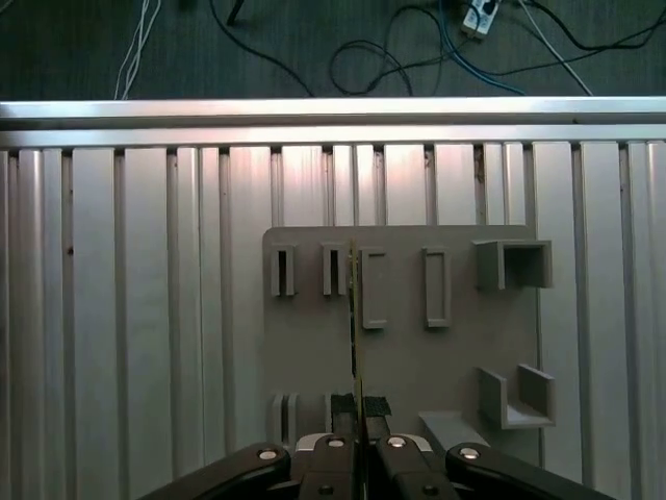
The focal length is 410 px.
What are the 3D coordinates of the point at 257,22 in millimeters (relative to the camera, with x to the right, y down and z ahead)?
(-209, -662, 1159)

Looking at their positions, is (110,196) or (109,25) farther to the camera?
(109,25)

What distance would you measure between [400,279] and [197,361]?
166 mm

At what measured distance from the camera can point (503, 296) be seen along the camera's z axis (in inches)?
12.42

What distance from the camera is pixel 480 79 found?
117.8cm

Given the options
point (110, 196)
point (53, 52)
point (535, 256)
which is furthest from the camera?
point (53, 52)

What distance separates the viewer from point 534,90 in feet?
3.885

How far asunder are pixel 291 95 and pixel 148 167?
0.926 metres

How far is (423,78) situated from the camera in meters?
1.171

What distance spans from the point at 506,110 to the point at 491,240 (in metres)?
0.104

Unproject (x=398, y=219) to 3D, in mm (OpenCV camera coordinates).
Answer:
(52, -28, 319)

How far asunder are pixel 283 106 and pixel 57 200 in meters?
0.186

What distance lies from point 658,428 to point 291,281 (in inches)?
12.29

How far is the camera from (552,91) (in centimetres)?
118.7

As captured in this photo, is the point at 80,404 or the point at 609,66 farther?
the point at 609,66

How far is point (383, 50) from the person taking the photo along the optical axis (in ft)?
3.836

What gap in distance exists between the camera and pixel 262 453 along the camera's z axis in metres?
0.104

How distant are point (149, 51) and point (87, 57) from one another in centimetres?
17.3

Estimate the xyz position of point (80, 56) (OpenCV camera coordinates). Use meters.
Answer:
(-0.704, -0.560, 1.145)

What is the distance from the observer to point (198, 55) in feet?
3.779

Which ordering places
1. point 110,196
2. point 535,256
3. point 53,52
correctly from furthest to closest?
1. point 53,52
2. point 110,196
3. point 535,256

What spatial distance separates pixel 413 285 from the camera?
0.312m

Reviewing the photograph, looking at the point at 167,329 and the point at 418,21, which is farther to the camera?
the point at 418,21
